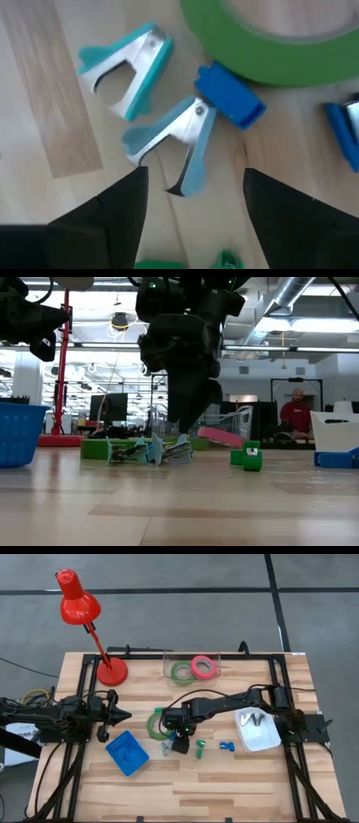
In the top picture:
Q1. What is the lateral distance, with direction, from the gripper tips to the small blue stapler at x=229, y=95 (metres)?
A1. The horizontal offset in the image from the tool tip to the small blue stapler at x=229, y=95 is 0.016 metres to the right.

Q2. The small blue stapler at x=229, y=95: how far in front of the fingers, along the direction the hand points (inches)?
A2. The approach-axis offset between the TCP and the small blue stapler at x=229, y=95 is 0.9 inches.

